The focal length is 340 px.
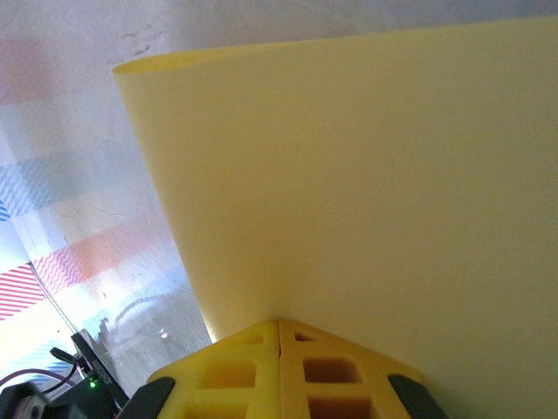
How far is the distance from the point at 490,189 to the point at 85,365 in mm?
545

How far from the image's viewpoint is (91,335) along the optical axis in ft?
1.225

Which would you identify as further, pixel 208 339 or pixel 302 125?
pixel 208 339

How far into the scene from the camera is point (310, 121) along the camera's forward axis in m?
0.060

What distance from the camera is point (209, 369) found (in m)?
0.069

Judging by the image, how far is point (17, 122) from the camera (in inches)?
8.84

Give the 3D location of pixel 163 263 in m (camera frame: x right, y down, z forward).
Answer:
(-0.045, 0.021, 0.137)

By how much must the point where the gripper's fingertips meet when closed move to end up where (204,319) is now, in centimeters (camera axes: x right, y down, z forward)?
(-2.7, 0.4, 3.2)

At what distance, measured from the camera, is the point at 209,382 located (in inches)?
2.67

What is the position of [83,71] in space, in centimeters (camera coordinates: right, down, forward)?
(-6.8, -5.0, 12.0)

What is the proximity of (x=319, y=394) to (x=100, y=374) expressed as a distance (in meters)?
0.447

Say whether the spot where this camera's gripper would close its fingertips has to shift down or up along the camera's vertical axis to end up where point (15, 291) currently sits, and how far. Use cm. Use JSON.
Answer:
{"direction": "down", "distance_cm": 11.0}

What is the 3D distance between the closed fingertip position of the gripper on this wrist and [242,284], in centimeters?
1.8

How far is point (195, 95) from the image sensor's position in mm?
76

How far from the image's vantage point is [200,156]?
85 millimetres

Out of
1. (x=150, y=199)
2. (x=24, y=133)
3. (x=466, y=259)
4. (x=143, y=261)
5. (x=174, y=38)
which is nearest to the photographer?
(x=466, y=259)

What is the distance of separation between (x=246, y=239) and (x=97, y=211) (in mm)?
121

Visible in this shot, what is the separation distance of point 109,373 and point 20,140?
0.299 metres

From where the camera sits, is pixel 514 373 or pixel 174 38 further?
pixel 174 38

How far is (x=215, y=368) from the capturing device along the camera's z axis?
7.1 cm

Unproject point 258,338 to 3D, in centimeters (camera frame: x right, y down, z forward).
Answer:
(-0.4, 3.0, 8.1)

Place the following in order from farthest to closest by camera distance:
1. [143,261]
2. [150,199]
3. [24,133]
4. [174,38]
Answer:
1. [24,133]
2. [143,261]
3. [150,199]
4. [174,38]

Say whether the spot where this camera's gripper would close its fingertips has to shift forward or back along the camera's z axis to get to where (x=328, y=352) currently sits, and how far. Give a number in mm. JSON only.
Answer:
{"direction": "back", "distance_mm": 21}

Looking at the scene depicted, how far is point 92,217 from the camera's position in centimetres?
18.4

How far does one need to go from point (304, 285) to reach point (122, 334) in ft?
0.720

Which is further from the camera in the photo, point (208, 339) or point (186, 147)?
point (208, 339)

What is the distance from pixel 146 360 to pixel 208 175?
7.43 inches
